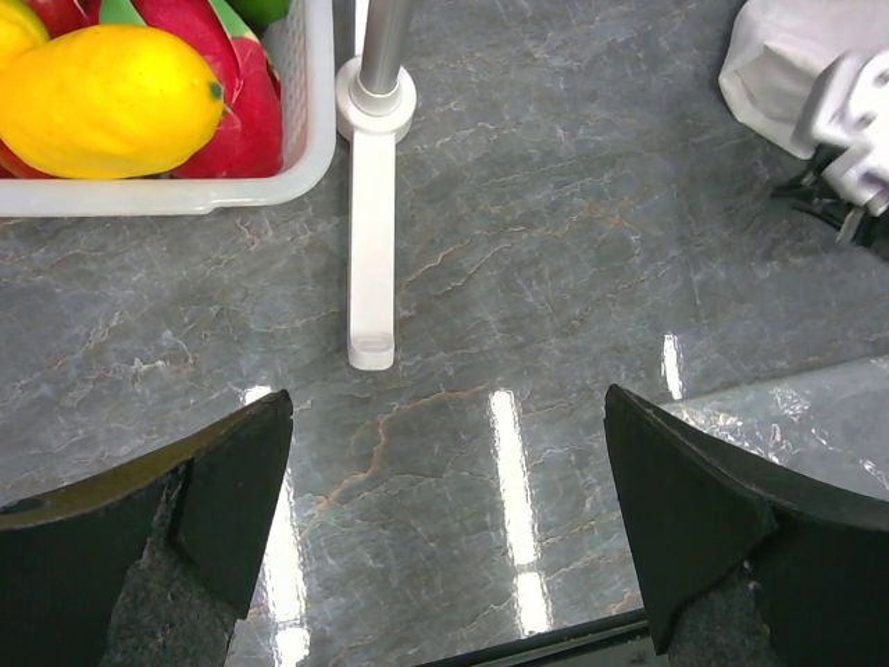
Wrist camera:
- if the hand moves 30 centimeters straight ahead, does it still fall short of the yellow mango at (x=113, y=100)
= no
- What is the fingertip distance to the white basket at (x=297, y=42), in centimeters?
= 25.4
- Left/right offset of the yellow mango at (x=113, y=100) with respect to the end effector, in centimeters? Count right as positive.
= -13.1
